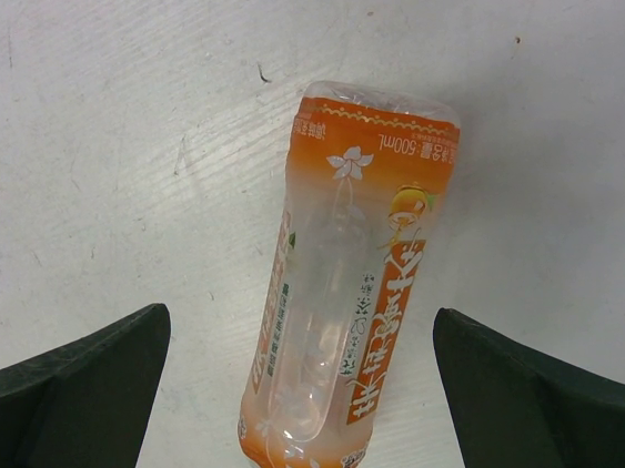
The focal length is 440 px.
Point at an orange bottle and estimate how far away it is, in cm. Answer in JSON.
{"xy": [345, 306], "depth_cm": 16.2}
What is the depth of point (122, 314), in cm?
24.7
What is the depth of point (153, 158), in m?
0.217
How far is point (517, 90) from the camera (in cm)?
18.6
